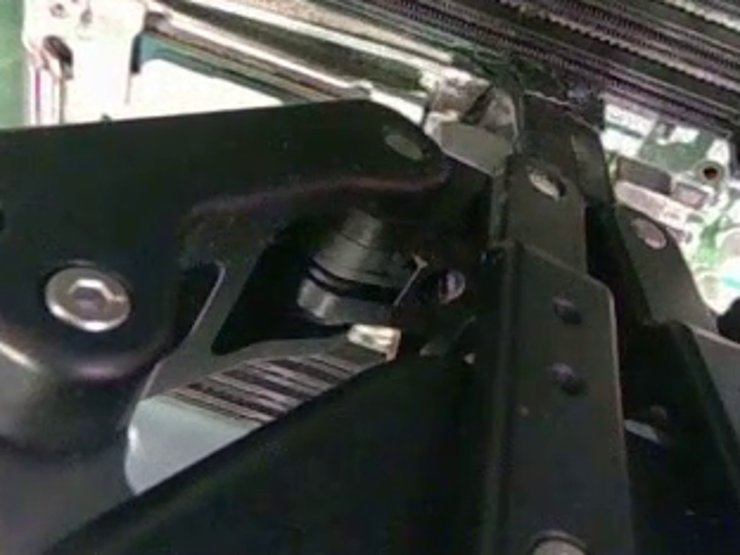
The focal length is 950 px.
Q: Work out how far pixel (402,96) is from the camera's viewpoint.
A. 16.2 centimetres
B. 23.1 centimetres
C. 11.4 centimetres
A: A. 16.2 centimetres
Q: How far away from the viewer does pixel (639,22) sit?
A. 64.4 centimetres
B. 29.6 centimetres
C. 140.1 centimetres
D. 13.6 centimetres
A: D. 13.6 centimetres
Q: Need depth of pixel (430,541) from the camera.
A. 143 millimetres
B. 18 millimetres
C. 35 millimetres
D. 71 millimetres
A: D. 71 millimetres
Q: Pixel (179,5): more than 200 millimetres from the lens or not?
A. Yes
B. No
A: B. No
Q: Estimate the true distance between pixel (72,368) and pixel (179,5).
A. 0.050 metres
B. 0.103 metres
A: B. 0.103 metres
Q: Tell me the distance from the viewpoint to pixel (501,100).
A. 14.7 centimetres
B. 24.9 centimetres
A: A. 14.7 centimetres
